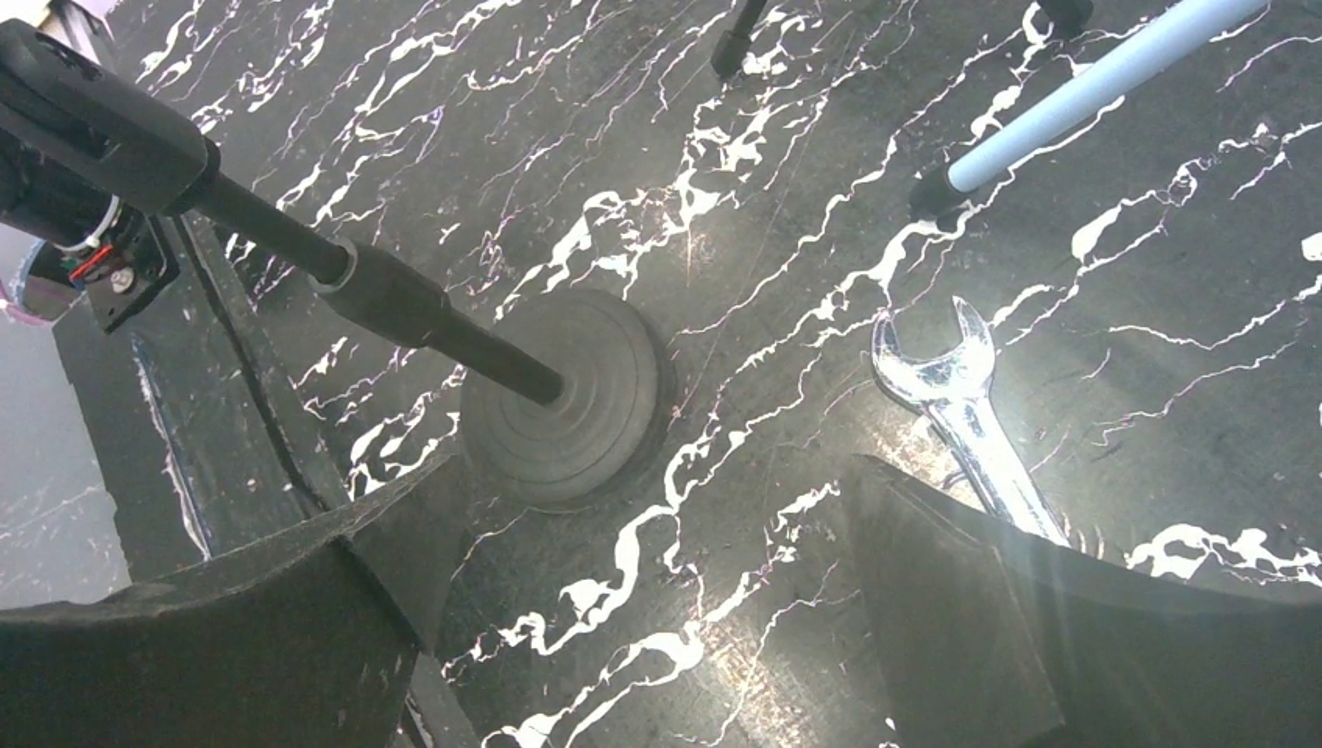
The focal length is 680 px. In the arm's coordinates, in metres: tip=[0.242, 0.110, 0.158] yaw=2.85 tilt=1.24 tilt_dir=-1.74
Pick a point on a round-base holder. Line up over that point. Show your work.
Round-base holder: at (557, 452)
Where the gripper would land: (770, 538)
Error right in the image ≈ -0.091 m
Error up in the image ≈ 0.041 m
Image right, in the arm's axes = (cos(yaw), sin(yaw)) = (cos(2.85), sin(2.85)) = (-0.958, 0.287)
Image up, in the arm's axes = (-sin(yaw), cos(yaw)) = (-0.287, -0.958)
Move = error right × image right + error up × image up = -0.091 × (-0.958, 0.287) + 0.041 × (-0.287, -0.958) = (0.075, -0.065) m
New position = tip + move = (0.242, 0.110) + (0.075, -0.065) = (0.317, 0.045) m
Length of the move = √(0.075² + (-0.065)²) = 0.099 m
Lined up to begin with (within 0.02 m)? 0.099 ≥ 0.02, so no
